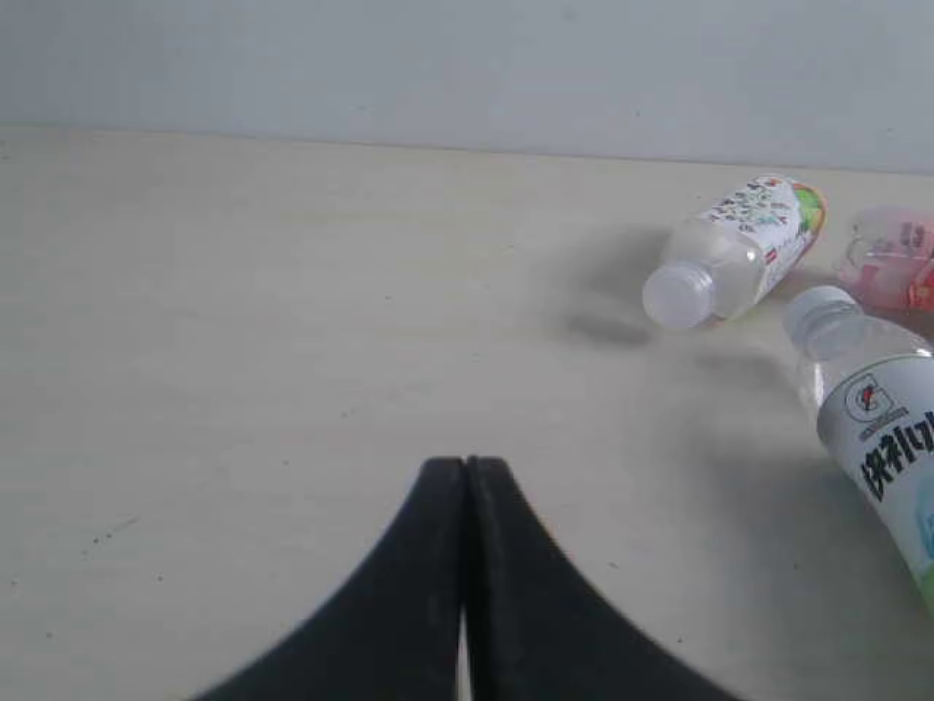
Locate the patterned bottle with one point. (737, 246)
